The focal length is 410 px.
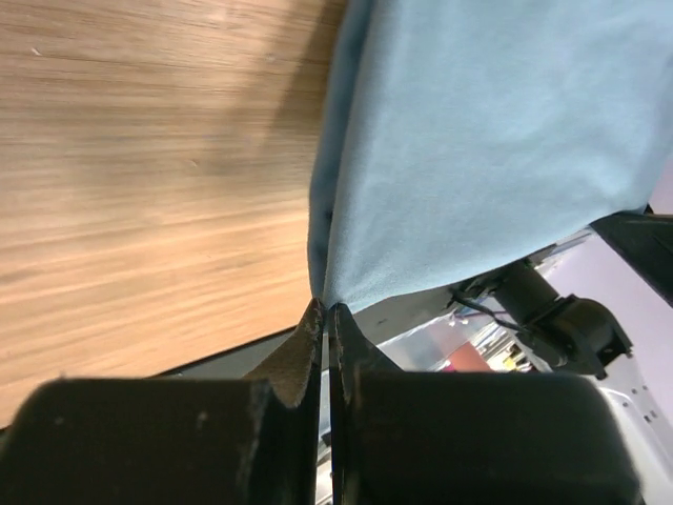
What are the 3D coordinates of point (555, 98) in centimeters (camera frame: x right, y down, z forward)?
(10.2, -7.3, 19.1)

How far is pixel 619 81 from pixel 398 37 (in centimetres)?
14.9

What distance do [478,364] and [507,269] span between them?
1.598 feet

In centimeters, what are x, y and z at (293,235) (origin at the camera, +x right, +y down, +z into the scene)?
(-2.2, -1.0, 20.8)

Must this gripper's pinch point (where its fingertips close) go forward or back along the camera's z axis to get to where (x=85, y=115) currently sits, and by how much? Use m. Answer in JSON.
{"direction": "back", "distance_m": 0.042}

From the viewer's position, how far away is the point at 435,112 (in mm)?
158

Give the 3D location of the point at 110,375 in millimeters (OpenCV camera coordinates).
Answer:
(-120, 64, 217)

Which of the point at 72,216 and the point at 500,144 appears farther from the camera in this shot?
the point at 500,144

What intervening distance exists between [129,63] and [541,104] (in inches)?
6.70

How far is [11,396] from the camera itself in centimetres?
18.3

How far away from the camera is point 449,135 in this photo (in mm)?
169

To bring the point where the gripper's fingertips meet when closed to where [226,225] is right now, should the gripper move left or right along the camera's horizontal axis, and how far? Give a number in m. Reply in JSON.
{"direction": "left", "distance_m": 0.043}

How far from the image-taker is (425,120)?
0.158 meters

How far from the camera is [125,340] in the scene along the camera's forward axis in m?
0.199

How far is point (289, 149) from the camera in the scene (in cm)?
15.9

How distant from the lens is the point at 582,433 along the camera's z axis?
0.031m

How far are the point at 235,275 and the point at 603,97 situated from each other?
20.8cm

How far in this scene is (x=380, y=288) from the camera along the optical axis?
16.4 cm

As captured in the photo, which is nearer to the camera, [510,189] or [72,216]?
[72,216]

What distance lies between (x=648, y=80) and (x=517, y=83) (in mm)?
103

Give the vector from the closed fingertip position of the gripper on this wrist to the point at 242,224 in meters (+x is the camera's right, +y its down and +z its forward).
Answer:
(-0.038, -0.031, 0.030)

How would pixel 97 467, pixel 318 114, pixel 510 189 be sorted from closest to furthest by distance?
pixel 97 467 → pixel 318 114 → pixel 510 189

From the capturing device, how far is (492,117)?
17.6cm

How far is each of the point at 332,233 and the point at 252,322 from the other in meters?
0.133

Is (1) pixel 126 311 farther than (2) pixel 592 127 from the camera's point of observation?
No

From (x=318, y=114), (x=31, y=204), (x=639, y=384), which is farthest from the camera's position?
(x=639, y=384)

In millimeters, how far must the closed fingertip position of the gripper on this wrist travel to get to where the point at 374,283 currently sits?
22
